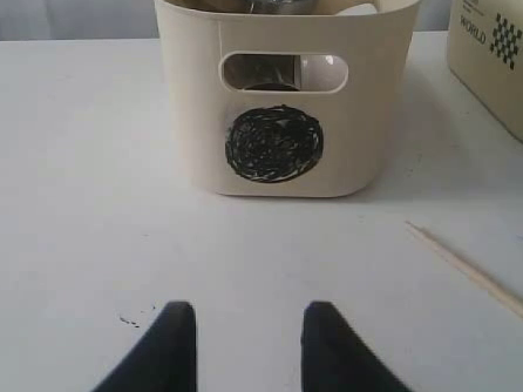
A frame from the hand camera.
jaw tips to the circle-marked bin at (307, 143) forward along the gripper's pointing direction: 27.5cm
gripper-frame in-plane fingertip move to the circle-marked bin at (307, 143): Right 4.3cm and down 3.7cm
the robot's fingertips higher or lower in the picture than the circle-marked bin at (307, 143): Lower
